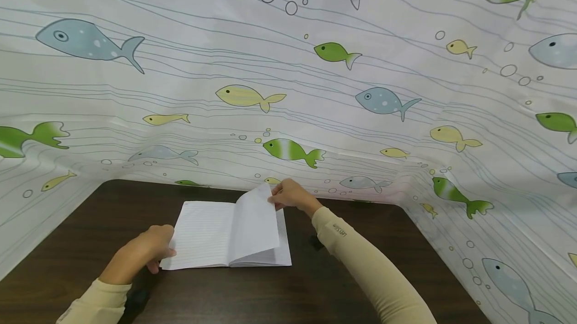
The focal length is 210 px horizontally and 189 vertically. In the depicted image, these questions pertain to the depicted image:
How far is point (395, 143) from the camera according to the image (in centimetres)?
57.5

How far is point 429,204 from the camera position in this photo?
0.703m

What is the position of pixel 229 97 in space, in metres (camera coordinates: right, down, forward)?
(-0.125, -0.151, 0.451)

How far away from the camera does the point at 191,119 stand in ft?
1.568

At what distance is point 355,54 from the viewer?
1.457 ft

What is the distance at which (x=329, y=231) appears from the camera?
393 mm

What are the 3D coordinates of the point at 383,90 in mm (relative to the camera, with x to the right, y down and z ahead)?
(223, -186, 493)

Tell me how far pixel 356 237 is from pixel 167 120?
466 mm

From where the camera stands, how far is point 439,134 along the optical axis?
1.970ft

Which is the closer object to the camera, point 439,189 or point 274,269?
point 274,269

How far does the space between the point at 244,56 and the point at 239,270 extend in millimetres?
497

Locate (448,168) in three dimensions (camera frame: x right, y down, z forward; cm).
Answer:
(48.5, 2.3, 63.6)

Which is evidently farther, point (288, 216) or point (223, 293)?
point (288, 216)

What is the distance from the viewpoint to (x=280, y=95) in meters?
0.480

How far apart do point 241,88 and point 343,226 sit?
370 mm

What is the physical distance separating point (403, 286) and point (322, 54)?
47.7cm

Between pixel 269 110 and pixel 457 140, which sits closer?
pixel 269 110

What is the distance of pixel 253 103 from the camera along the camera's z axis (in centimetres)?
47.5

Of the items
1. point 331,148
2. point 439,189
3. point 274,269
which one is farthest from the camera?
point 439,189

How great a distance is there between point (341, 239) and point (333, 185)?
0.312 m

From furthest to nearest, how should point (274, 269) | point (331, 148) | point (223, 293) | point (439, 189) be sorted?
point (439, 189) > point (331, 148) > point (274, 269) > point (223, 293)

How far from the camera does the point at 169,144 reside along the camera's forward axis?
0.534 metres

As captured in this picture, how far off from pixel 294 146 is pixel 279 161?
0.220 feet
